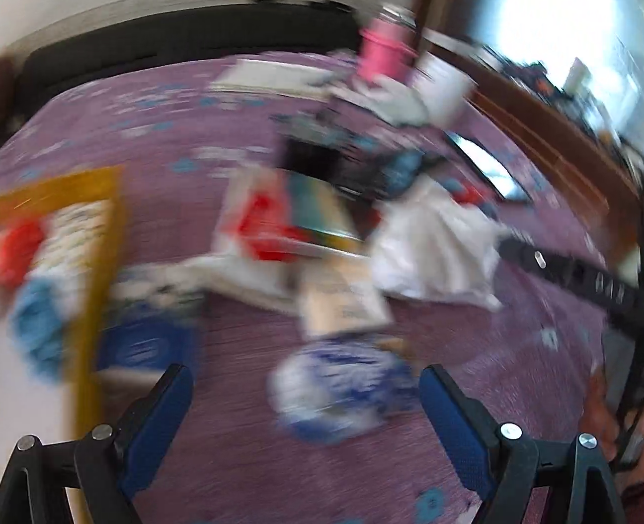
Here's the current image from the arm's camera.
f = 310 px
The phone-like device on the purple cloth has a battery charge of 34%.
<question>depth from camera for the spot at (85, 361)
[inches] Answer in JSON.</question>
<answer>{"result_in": 4.4}</answer>
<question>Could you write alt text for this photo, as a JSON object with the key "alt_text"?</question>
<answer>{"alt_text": "Motion-blurred view of dark gripper jaws with blue pads above a purple patterned cloth scattered with packets, bags and other household items."}</answer>
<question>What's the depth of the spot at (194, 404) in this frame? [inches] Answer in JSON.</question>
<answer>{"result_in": 5.6}</answer>
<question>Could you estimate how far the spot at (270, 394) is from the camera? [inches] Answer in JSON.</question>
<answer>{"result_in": 6.0}</answer>
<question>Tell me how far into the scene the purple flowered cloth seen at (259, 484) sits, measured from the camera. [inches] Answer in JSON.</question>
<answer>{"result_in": 4.7}</answer>
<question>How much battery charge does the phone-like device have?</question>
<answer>Its battery charge is 34%.</answer>
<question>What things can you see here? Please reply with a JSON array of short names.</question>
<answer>["purple patterned cloth", "gripper jaws with blue pads", "yellow-edged box or tray", "crumpled white bag", "blue and white packet", "dark phone-like device", "pink container", "assorted packets"]</answer>
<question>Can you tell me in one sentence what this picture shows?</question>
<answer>A blurry view past dark gripper jaws with blue pads shows a purple patterned cloth covered with assorted packets, a crumpled white bag, a phone-like device and a yellow-edged box or tray.</answer>
